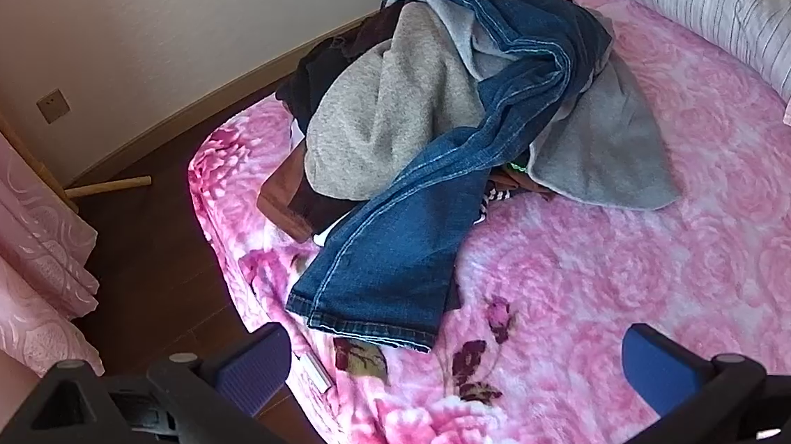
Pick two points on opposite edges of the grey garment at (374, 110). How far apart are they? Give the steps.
Physical size ≈ 19.5 cm
Edges: (305, 159), (457, 53)
Size in pixels = √((457 - 305)² + (159 - 53)²) = 185 px
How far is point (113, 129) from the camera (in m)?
1.189
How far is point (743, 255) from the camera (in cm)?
60.4
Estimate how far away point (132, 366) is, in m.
1.003
